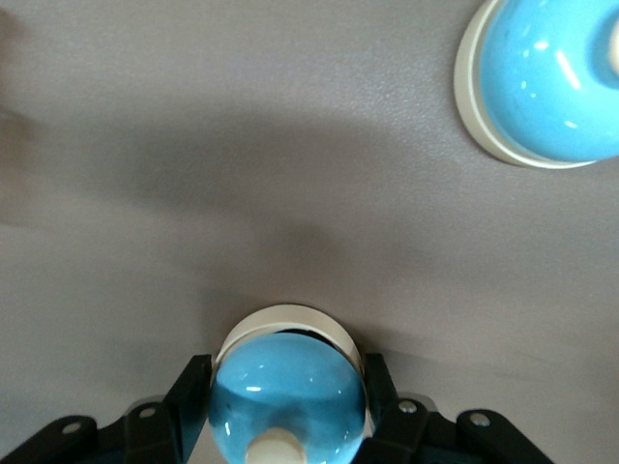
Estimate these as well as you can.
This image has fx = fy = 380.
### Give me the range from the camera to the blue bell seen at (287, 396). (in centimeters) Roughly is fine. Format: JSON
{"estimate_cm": 12}

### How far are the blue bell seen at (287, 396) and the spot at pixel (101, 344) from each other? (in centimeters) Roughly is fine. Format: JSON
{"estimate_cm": 9}

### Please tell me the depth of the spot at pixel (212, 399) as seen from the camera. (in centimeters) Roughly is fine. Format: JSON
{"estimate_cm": 13}

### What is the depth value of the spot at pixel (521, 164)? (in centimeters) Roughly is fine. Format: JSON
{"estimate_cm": 13}

